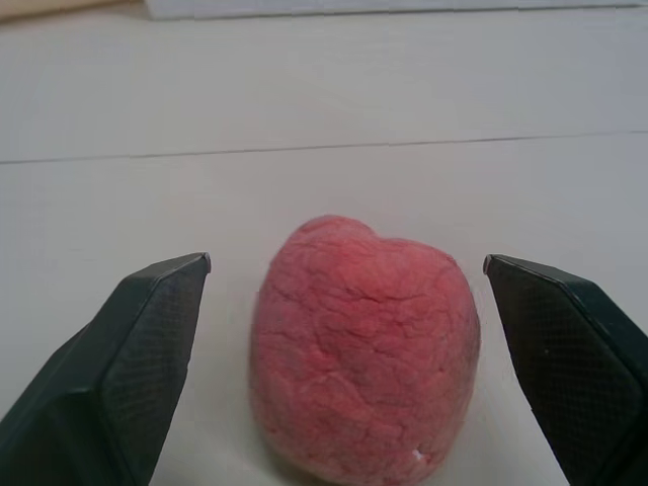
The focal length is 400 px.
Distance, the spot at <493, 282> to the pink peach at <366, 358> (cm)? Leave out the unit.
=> 3.5
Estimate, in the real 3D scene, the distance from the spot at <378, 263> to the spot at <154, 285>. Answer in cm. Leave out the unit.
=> 4.2
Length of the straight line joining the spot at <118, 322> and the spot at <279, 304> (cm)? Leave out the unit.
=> 3.2
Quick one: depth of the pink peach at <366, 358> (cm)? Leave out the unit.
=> 7.5
